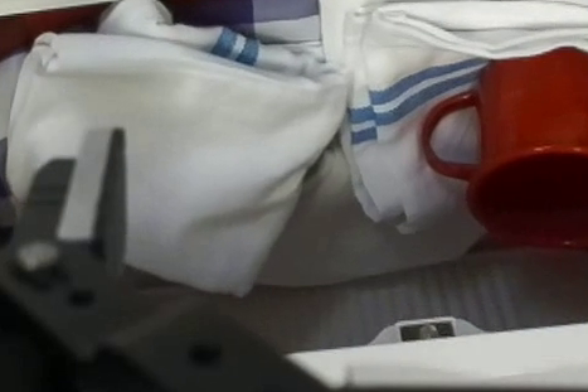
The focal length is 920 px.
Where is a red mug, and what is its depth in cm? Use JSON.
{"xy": [548, 178], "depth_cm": 46.4}
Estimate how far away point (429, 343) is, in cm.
30.9
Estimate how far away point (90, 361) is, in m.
0.097
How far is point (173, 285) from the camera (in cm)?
53.0
